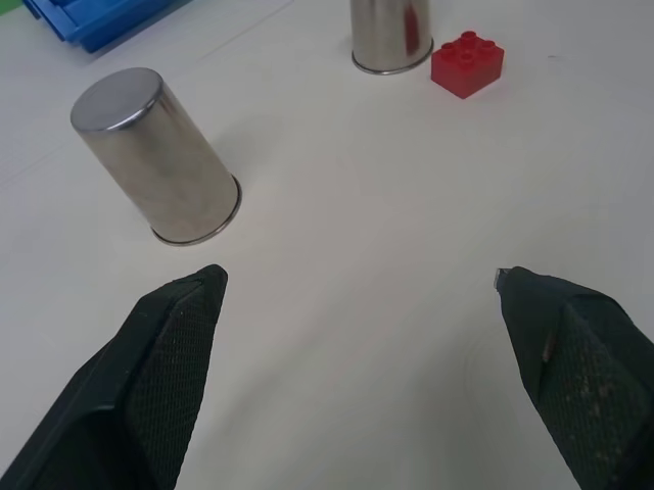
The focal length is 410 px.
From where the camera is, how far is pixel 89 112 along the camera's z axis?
18.5 cm

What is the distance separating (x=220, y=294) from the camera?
100mm

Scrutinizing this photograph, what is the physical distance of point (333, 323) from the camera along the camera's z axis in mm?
181

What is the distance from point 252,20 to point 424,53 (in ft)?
0.575

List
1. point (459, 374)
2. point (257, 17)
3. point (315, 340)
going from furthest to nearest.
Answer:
point (257, 17), point (315, 340), point (459, 374)

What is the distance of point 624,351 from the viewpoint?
0.200 feet

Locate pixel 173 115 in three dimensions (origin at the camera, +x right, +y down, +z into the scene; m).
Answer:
(-0.073, -0.063, 0.192)

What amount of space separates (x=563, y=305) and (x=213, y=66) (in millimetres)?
337

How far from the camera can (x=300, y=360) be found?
0.170 metres

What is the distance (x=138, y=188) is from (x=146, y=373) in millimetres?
165

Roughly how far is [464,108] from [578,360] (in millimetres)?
208

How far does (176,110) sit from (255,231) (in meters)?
0.074

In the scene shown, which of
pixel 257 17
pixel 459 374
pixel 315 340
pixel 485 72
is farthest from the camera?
pixel 257 17

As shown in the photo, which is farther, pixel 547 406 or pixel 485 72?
pixel 485 72

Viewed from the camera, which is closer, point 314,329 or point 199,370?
point 199,370

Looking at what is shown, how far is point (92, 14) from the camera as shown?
0.368 metres

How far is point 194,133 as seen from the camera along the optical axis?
20.8 cm

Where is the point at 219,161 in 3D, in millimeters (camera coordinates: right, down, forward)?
(-62, -49, 231)

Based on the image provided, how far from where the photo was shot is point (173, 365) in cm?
7.0

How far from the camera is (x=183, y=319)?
2.95 inches

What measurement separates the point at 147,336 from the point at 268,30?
0.347m

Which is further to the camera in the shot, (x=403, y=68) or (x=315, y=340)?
(x=403, y=68)

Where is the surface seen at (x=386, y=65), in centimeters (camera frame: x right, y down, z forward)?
(4.1, -12.3, 27.4)
